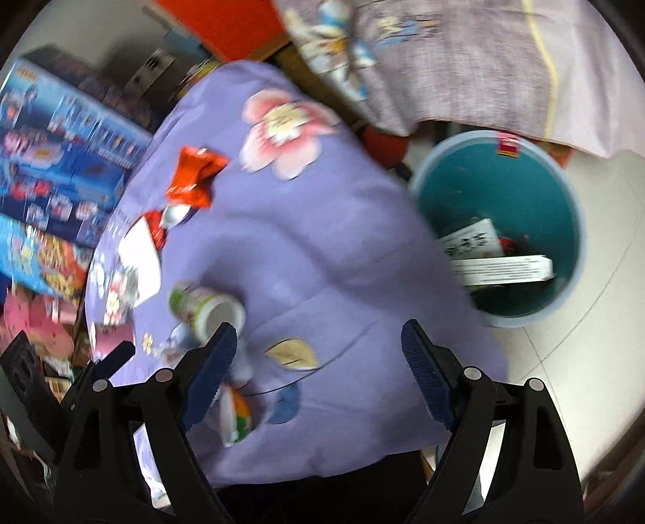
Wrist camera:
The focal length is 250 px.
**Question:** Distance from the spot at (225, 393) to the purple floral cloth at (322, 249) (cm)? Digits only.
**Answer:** 17.0

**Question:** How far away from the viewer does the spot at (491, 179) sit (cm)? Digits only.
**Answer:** 28.7

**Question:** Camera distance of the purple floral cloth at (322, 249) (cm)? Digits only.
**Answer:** 21.5

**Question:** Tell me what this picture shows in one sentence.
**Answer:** An open black gripper is above a purple floral cloth scattered with wrappers and a cup, with a teal bin on the tiled floor to the right and colorful boxes to the left.

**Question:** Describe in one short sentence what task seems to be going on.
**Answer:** A gripper seems to be clearing litter off a cloth-covered surface into a bin.

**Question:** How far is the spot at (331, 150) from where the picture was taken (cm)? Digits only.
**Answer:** 23.2

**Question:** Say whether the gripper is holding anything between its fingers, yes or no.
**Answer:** No, its fingers are empty.

